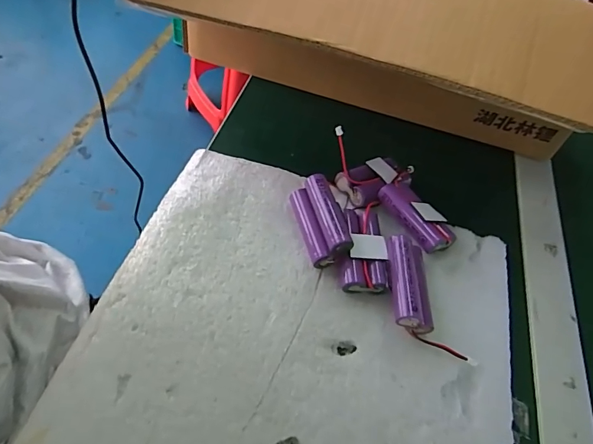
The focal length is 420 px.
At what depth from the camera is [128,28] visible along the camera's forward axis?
1.708 m

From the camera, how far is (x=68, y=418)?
231mm

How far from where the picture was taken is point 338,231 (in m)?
0.298

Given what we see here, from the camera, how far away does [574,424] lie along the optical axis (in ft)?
0.945

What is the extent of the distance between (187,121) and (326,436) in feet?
4.451

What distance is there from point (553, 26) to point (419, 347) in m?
0.258

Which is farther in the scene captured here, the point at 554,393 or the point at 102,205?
the point at 102,205

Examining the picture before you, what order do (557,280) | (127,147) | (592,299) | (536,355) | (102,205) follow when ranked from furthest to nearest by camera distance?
(127,147) → (102,205) → (592,299) → (557,280) → (536,355)

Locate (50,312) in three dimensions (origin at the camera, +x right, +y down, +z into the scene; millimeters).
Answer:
(-215, 79, 366)

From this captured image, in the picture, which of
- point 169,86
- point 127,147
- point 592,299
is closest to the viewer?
point 592,299

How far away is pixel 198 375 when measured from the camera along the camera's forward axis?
25.9 cm

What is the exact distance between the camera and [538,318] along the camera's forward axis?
33.3 cm

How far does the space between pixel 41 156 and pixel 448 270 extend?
1.319m

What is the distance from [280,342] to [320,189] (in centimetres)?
11.6

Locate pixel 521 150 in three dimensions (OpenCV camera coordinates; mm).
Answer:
(241, -76, 449)

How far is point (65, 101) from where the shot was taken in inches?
55.63

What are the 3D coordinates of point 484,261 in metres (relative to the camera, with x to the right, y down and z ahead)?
(0.156, 0.033, 0.348)

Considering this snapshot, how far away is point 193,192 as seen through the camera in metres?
0.346

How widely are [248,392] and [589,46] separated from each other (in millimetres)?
346

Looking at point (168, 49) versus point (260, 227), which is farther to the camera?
point (168, 49)

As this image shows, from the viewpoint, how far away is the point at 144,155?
136.6 cm

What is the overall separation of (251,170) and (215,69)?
1.163m
